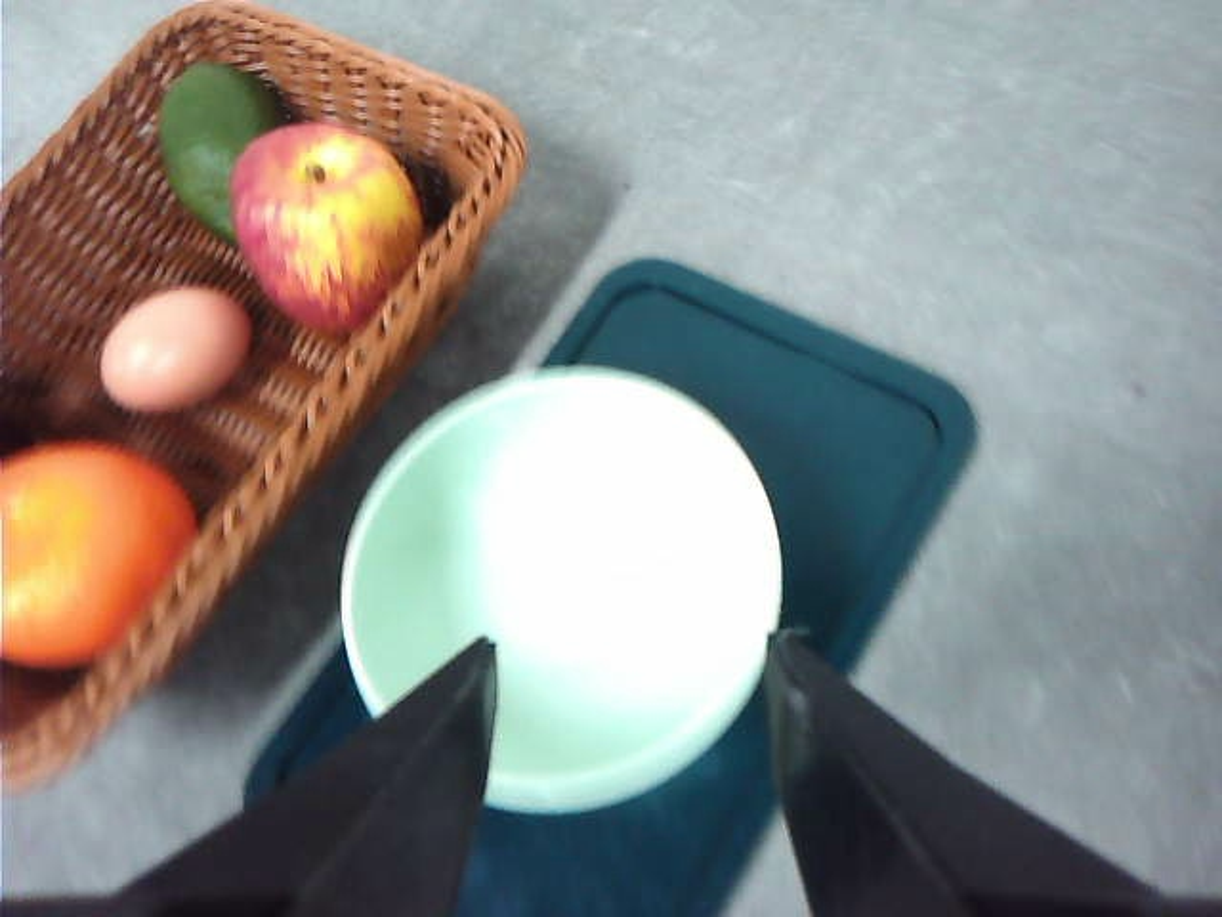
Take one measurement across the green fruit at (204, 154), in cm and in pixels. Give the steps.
Real span ≈ 6.1 cm
Opposite edges: (184, 205), (239, 71)
Span in pixels = √((239 − 184)² + (205 − 71)²) = 145 px
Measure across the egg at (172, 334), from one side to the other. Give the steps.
Real span ≈ 4.4 cm
Opposite edges: (165, 290), (184, 405)
Span in pixels = √((184 − 165)² + (405 − 290)²) = 117 px
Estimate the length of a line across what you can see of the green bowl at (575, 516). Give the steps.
Real span ≈ 12.8 cm
Opposite edges: (395, 453), (736, 711)
Span in pixels = √((736 − 395)² + (711 − 453)²) = 428 px
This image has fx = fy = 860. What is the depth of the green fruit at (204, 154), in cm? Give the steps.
Depth = focal length × real span / span in pixels = 860 × 6.1 / 145 = 36.2 cm
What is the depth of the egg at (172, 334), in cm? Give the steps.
Depth = focal length × real span / span in pixels = 860 × 4.4 / 117 = 32.3 cm
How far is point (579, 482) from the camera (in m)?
0.30
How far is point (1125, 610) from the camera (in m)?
0.29
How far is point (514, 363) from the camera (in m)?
0.36
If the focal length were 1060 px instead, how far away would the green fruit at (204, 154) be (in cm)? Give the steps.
Depth = focal length × real span / span in pixels = 1060 × 6.1 / 145 = 44.6 cm
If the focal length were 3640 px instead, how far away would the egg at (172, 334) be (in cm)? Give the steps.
Depth = focal length × real span / span in pixels = 3640 × 4.4 / 117 = 136.9 cm
